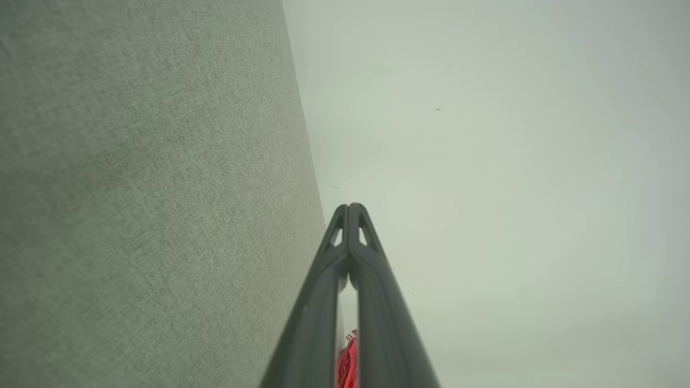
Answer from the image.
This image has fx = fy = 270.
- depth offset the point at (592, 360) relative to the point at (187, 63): 29.2 inches.
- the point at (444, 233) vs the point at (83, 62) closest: The point at (83, 62).
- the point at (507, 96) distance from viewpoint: 20.7 inches.
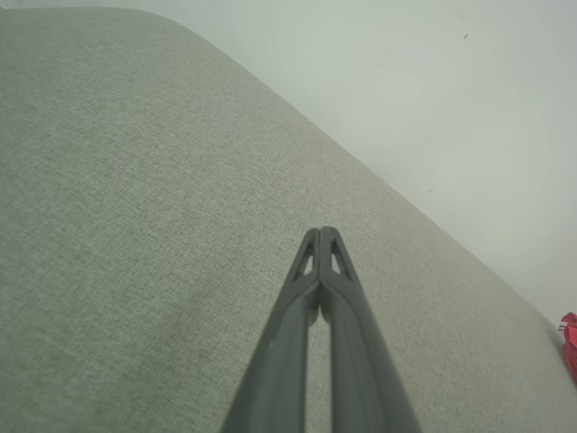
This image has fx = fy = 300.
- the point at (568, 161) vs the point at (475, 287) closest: The point at (475, 287).
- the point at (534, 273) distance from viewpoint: 27.1 inches.
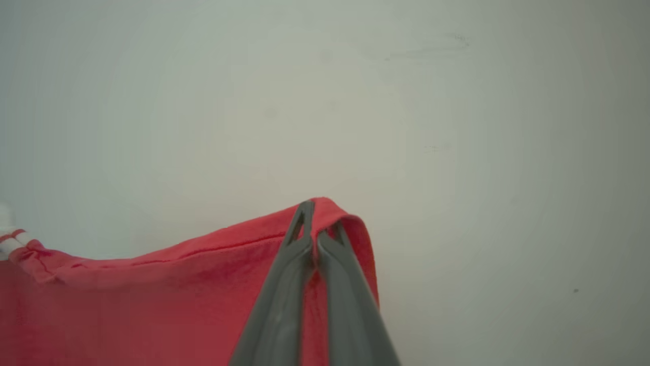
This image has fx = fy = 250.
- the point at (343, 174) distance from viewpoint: 13.6 inches.
